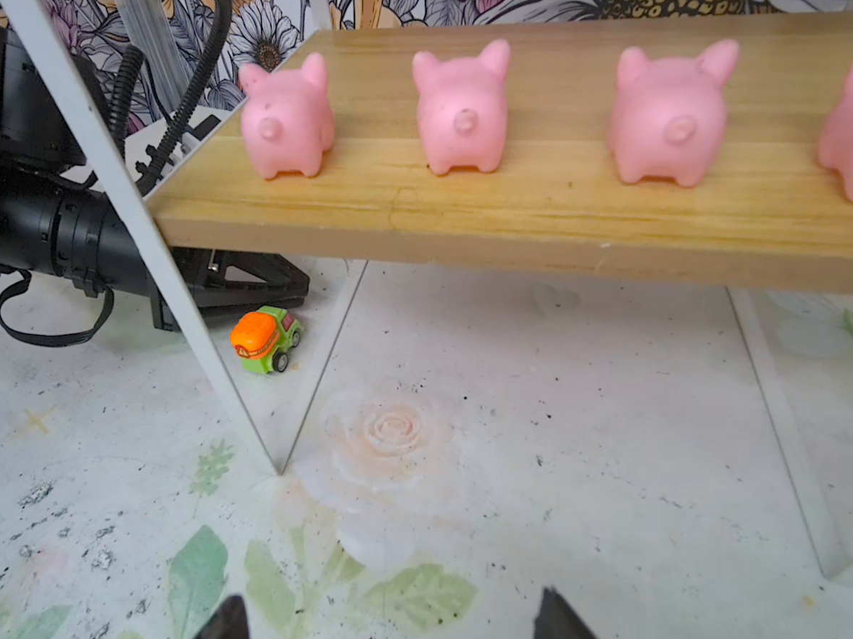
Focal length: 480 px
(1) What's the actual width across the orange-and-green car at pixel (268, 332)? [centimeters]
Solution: 3.9 cm
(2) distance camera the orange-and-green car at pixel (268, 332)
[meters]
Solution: 0.320 m
